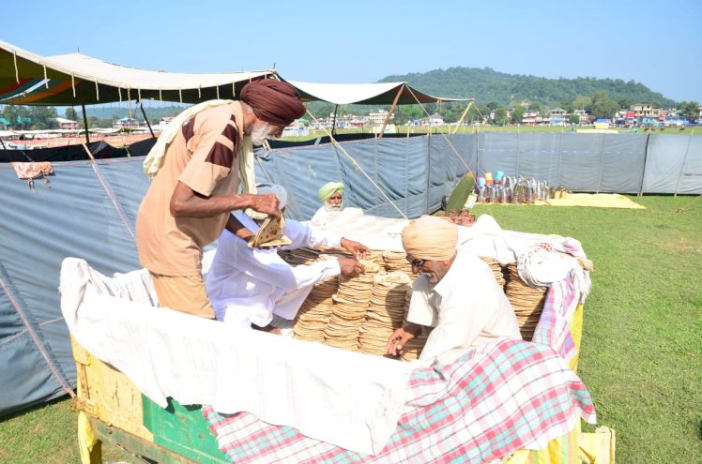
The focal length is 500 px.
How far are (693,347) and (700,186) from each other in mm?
13285

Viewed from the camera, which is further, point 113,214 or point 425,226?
point 113,214

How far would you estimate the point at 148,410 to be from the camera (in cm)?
206

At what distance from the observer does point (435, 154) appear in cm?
1258

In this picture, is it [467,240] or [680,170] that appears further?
[680,170]

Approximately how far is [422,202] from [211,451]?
10504mm

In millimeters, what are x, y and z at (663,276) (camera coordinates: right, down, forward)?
(4335, 612, 6890)

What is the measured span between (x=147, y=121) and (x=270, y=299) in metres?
8.54

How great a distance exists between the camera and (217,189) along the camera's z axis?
7.39 ft

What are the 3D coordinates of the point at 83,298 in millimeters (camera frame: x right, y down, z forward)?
(-1169, 291, 2172)

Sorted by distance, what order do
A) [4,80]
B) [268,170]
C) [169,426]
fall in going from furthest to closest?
[4,80] → [268,170] → [169,426]

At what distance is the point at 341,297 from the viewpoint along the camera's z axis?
3.44 m

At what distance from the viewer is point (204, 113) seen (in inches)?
85.0

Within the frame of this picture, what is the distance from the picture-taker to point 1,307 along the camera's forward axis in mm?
3623

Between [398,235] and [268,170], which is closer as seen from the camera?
[398,235]

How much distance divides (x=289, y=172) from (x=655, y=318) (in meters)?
5.01

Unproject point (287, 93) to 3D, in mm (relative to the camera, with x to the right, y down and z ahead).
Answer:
(-280, -615, 2196)

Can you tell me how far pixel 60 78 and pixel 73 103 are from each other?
5312mm

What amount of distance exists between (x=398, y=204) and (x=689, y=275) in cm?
553

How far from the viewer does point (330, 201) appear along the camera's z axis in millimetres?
4973

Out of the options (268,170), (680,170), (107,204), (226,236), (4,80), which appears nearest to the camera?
(226,236)

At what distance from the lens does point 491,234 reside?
11.2 feet

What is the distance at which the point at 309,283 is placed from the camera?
3146 mm
